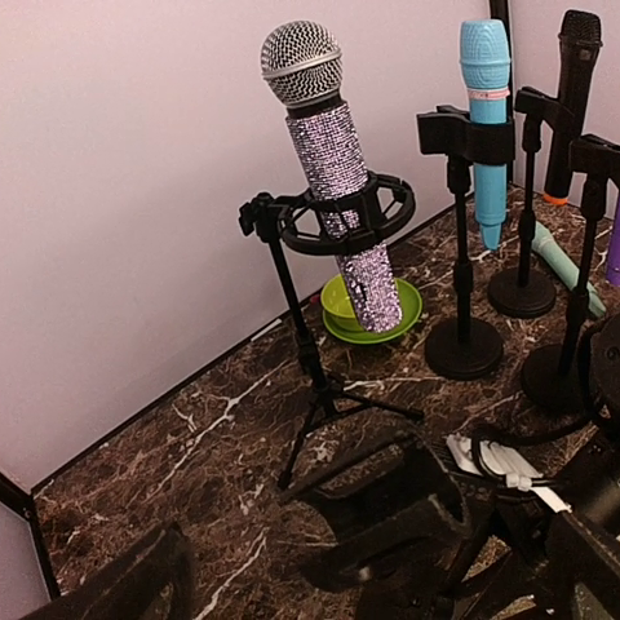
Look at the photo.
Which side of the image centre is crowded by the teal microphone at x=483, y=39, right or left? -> right
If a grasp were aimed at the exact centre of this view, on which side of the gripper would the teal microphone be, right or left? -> right
